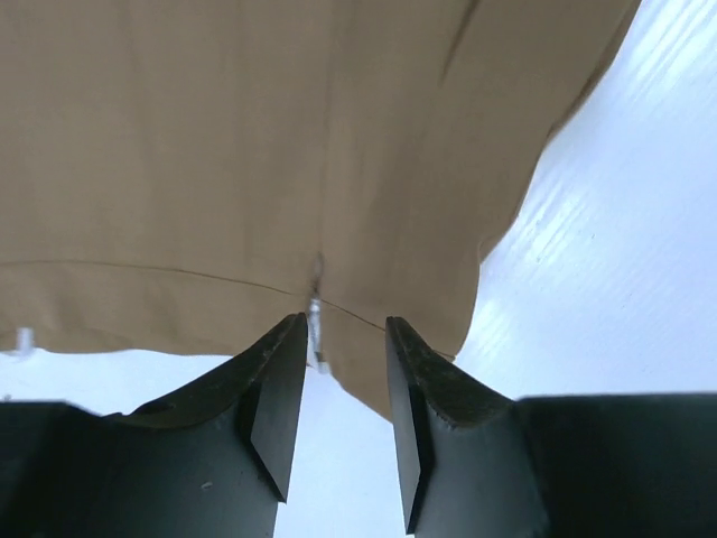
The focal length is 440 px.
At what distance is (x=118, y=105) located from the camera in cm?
20.7

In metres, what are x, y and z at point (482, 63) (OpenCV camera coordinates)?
(0.048, -0.084, 0.173)

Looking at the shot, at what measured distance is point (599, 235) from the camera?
191 millimetres

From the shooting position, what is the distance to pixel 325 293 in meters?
0.23

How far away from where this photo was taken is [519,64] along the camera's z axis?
17.1cm

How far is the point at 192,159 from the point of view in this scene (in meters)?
0.21

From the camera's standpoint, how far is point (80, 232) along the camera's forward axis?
24.0cm

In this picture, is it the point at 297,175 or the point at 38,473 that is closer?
the point at 38,473

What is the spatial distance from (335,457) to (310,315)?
0.325ft

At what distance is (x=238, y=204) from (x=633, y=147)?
0.18m

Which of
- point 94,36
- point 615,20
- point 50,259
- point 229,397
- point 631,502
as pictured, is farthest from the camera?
point 50,259

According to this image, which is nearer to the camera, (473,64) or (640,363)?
(473,64)

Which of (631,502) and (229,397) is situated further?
(229,397)

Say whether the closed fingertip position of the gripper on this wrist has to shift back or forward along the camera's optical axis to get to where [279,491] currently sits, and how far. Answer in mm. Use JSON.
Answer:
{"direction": "back", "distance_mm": 50}

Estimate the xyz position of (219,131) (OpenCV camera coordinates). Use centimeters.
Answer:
(-6.6, -6.7, 20.3)

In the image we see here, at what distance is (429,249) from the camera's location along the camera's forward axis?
20.5 cm

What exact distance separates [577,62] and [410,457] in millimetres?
165

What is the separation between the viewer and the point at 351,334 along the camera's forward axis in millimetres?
232

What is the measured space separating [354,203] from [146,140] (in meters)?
0.11

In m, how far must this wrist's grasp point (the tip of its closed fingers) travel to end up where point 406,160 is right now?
0.08

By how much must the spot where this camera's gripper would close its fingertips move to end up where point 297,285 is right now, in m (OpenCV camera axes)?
(-0.027, -0.011, 0.078)

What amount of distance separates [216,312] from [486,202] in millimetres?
154

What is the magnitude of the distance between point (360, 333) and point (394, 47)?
0.14m

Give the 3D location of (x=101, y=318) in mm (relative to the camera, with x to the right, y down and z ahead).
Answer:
(-156, 26, 261)

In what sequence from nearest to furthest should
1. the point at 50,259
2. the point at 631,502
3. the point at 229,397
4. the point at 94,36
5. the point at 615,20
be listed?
the point at 631,502
the point at 229,397
the point at 615,20
the point at 94,36
the point at 50,259

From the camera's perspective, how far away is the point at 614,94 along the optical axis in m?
0.17

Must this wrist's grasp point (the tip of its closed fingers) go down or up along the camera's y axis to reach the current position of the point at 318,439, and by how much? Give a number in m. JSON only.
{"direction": "down", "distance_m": 0.084}
